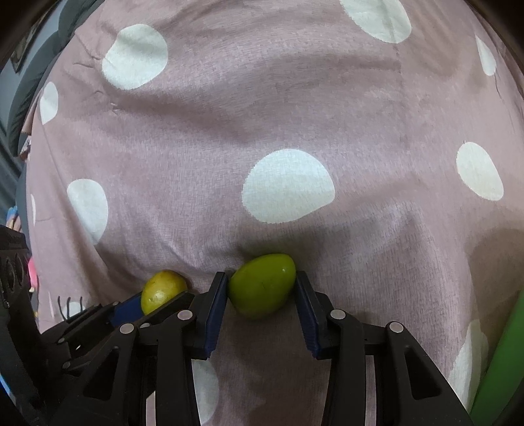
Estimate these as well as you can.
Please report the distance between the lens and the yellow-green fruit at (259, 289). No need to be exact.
The camera is 10 cm from the yellow-green fruit at (259, 289).
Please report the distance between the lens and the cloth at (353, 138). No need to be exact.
The camera is 14 cm from the cloth at (353, 138).
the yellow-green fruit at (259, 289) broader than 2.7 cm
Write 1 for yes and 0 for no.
1
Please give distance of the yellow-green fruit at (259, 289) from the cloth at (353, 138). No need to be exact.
Best guess: 13 cm.
